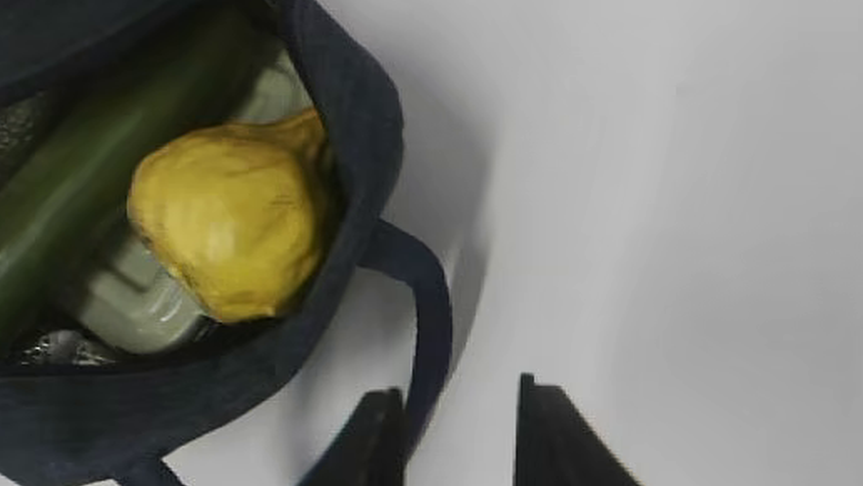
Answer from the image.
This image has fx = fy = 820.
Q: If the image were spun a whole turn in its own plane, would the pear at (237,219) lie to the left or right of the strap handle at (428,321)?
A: left
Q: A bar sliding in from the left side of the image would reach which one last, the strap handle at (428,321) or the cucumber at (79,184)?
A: the strap handle
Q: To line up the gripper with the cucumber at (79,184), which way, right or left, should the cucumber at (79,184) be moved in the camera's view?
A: right
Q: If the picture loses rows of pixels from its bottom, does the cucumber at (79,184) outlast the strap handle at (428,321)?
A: yes
